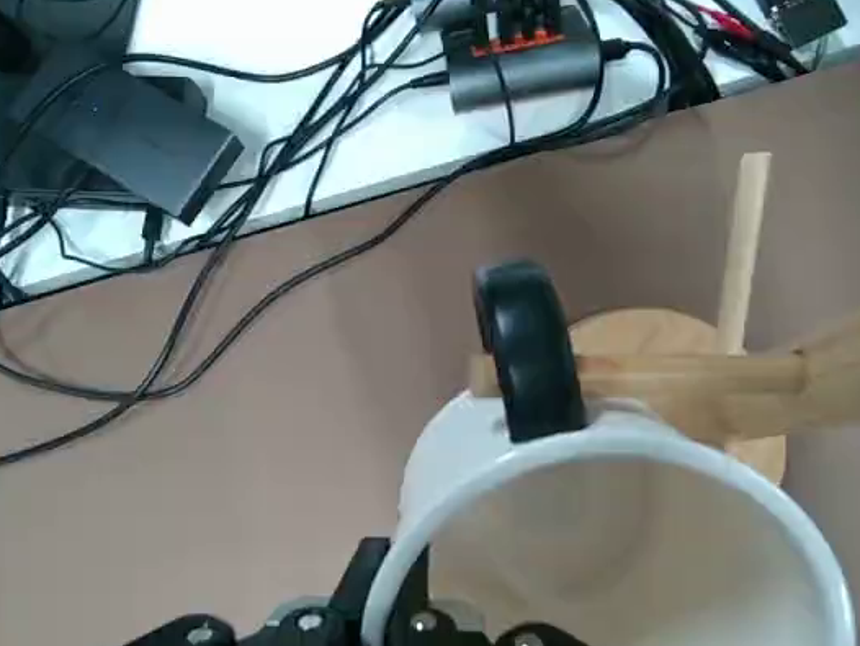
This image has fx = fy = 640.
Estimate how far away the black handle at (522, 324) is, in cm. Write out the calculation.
Actual size ≈ 3.6 cm
Edge pixels: (509, 264), (547, 435)
Size in the image = √((547 − 509)² + (435 − 264)²) = 175 px
Depth = focal length × actual size ÷ size in the image = 640 × 3.6 ÷ 175 = 13.2 cm
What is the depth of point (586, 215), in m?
0.40
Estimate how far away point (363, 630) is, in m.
0.12
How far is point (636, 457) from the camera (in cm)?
12.2
